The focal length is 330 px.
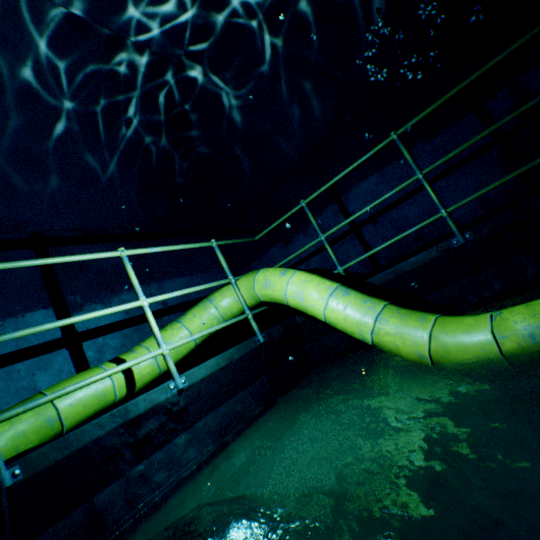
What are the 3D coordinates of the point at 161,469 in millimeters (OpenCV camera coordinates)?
(-862, 1576, 2522)

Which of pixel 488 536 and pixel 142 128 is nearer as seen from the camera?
pixel 488 536

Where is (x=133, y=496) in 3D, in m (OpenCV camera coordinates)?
(-0.99, 1.64, 2.30)

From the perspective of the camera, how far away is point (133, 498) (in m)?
2.29

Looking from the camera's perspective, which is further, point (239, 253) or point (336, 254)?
point (239, 253)

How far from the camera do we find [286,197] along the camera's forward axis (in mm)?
5820

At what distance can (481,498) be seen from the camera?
1229 mm

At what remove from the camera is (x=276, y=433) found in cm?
317

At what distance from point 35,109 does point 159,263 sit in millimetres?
2412

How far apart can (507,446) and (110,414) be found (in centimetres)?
227

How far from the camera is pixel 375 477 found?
6.22 ft

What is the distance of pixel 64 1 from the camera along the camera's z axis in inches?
122

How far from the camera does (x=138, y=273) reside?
4.57 meters

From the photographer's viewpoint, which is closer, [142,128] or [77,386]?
[77,386]

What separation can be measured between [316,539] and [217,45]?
532 centimetres

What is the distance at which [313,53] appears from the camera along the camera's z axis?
468 cm

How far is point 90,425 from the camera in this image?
2.10 m

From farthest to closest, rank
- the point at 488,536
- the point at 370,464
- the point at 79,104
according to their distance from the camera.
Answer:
the point at 79,104
the point at 370,464
the point at 488,536

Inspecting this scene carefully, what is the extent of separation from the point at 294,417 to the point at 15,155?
4.25 metres

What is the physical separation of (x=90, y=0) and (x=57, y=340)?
355 cm

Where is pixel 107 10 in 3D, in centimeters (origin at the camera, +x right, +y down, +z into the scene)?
(-174, -276, 338)

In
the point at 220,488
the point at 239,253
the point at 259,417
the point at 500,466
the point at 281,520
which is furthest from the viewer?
the point at 239,253

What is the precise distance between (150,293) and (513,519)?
4313 millimetres
